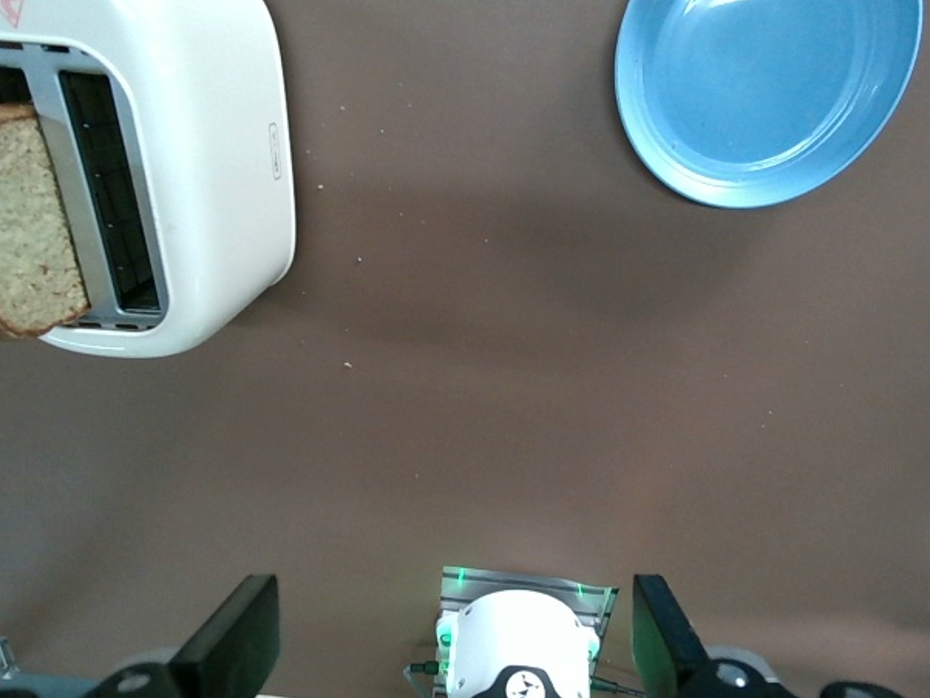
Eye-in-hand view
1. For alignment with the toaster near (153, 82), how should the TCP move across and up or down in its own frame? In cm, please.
15.9 cm to the left; 18.7 cm up
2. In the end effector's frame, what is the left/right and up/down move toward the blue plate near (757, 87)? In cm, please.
19.6 cm to the right; 23.3 cm up
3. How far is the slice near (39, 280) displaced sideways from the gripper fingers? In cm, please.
23.0 cm to the left
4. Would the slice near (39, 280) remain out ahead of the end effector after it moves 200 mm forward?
no
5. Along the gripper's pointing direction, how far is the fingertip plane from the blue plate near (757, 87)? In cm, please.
28.1 cm
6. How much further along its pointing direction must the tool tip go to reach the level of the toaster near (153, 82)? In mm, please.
144 mm
